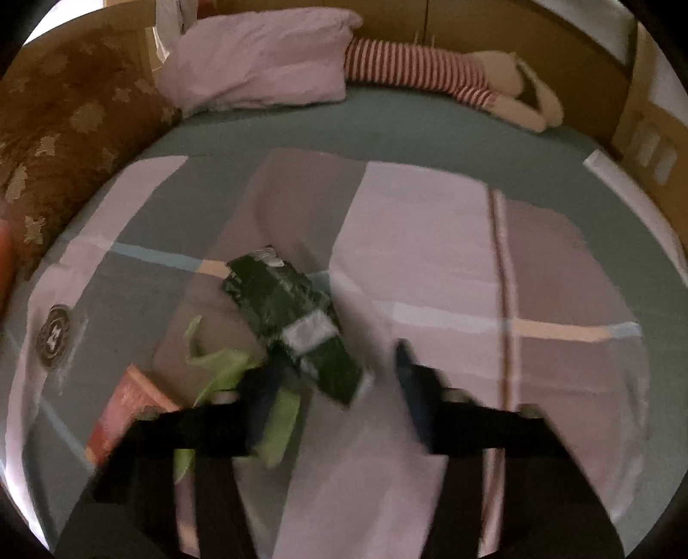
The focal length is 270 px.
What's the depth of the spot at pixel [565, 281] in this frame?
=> 7.6 inches
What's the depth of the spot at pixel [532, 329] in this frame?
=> 6.7 inches
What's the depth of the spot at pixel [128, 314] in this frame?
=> 6.9 inches
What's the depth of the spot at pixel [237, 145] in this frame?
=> 13.5 inches
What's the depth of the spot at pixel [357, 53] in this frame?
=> 19.4 inches
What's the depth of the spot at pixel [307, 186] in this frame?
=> 10.6 inches
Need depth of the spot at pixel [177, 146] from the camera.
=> 14.2 inches
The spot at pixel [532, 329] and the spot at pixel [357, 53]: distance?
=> 27.8 inches
